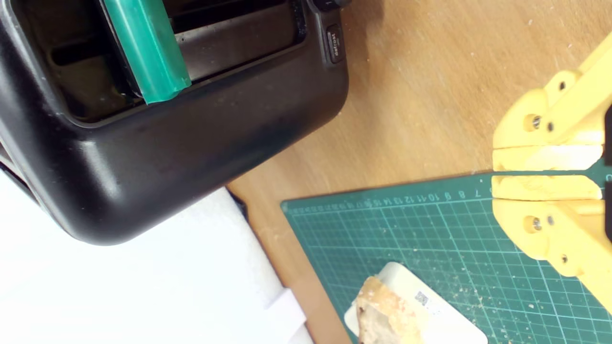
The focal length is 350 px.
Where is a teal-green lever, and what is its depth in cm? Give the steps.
Pixel: (139, 16)
Edge pixels: (125, 54), (174, 35)
Span in the image = √((174 − 125)² + (54 − 35)²) = 53 px
Real span ≈ 2.5 cm
Distance from the camera = focal length × real span / span in the image = 350 × 2.5 / 53 = 16.5 cm
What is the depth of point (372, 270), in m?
0.485
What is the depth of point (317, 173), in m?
0.473
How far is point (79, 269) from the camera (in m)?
0.504
